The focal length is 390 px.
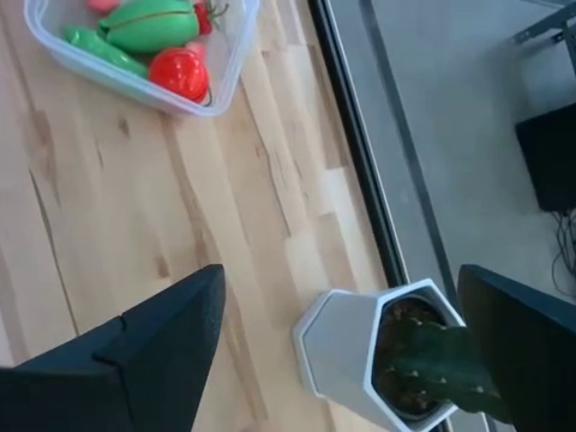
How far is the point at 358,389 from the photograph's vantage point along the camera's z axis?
331 millimetres

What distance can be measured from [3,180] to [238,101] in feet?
0.791

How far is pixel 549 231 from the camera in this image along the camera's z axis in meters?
2.397

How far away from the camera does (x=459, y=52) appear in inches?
87.44

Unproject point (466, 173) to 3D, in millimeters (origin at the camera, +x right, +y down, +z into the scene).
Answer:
(974, -233, 2074)

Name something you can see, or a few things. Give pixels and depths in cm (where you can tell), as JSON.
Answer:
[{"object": "clear tupperware", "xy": [225, 82]}, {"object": "white hexagonal pot", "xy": [342, 348], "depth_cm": 36.3}]

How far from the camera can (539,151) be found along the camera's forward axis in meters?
2.180

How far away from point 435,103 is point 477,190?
53.0 cm

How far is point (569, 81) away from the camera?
2.787 metres

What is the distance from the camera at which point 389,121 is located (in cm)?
186.0

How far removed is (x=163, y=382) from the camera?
0.072m

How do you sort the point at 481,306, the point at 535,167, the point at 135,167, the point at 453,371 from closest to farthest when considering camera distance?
the point at 481,306, the point at 453,371, the point at 135,167, the point at 535,167

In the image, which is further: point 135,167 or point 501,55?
point 501,55

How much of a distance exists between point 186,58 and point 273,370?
331 millimetres

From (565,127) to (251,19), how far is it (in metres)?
2.271

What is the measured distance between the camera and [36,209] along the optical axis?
349mm

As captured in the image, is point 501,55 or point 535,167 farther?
point 501,55

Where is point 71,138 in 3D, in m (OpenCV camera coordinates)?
(-0.197, -0.071, 0.371)
